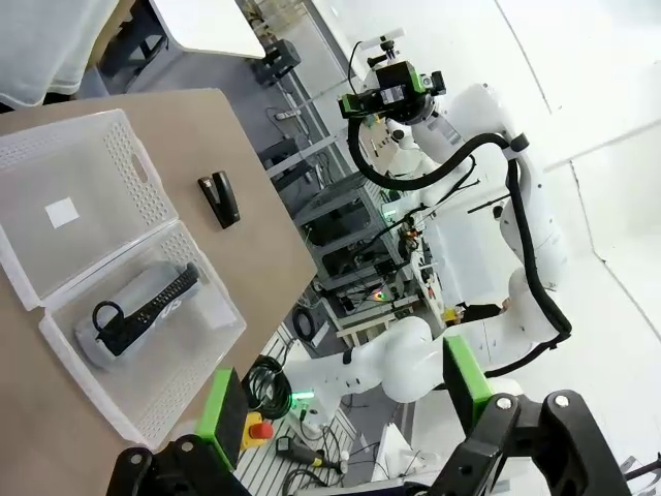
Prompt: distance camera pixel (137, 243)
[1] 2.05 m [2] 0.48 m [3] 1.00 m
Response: 2

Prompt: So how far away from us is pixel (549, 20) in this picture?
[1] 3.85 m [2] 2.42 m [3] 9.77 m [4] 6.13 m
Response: 2

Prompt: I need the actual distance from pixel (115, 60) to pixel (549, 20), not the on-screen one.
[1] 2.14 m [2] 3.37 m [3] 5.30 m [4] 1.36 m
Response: 2

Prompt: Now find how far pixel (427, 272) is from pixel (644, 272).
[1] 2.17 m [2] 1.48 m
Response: 1

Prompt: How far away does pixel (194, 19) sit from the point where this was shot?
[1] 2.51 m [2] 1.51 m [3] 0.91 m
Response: 3

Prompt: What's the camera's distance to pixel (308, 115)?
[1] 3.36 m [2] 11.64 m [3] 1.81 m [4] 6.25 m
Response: 1

